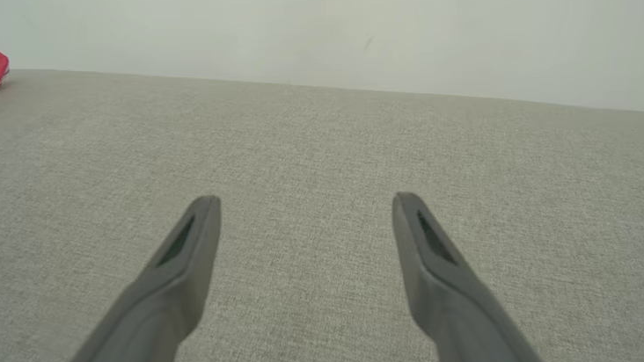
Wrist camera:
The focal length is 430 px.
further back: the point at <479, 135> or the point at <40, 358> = The point at <479, 135>
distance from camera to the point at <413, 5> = 0.565 meters
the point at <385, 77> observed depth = 0.622 meters
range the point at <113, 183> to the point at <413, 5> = 0.440 meters
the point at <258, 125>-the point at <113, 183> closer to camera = The point at <113, 183>
